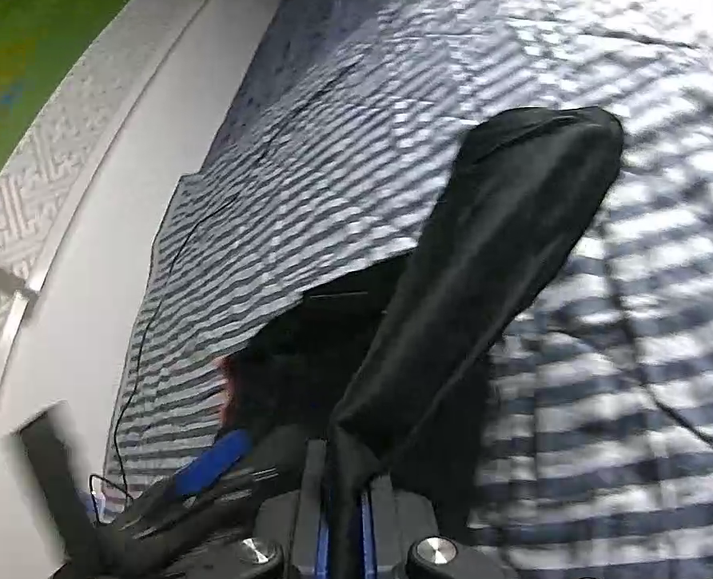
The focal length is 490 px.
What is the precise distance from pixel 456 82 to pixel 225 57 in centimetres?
92.4

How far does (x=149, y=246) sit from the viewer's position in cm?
86.1

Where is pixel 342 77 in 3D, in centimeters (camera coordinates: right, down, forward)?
(-1.6, -26.1, 56.6)

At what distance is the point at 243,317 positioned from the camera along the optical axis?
481 millimetres

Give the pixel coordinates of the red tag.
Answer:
[227, 388]

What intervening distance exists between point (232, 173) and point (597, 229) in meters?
0.605

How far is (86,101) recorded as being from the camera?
30.68 inches

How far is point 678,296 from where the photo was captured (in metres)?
0.174

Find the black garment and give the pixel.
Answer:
(503,236)

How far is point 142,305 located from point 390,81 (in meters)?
0.575

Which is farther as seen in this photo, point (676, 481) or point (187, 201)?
point (187, 201)

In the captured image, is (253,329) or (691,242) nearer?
(691,242)

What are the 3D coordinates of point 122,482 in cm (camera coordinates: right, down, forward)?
(-31.7, 26.0, 57.6)

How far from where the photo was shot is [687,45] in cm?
20.8

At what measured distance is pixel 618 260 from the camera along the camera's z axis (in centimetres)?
20.5

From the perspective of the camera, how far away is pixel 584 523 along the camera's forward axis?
0.165 meters

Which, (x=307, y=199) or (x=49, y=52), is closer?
(x=307, y=199)

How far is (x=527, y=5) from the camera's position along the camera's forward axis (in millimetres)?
341

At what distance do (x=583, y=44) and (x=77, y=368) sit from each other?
801mm

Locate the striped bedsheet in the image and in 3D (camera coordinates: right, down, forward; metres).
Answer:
(703, 292), at (0.143, -0.001, 0.166)
